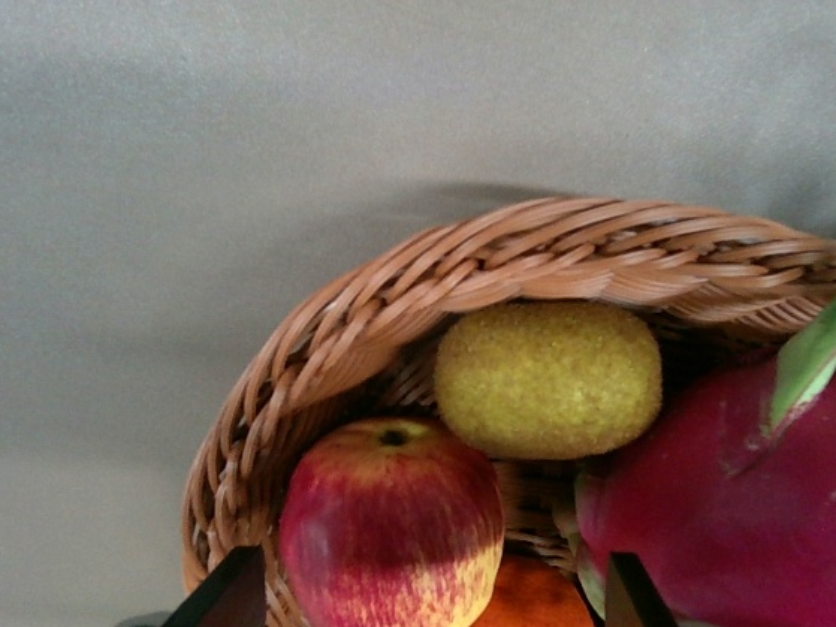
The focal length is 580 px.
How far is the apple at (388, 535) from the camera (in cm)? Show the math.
True span ≈ 6.6 cm
Edges: (280, 535), (503, 535)
Span in the image = 503 - 280 = 223 px
Depth = focal length * true span / span in the image = 580 * 6.6 / 223 = 17.2 cm
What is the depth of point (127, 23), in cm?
17.4
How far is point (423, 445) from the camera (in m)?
0.178
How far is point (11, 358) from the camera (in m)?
0.217
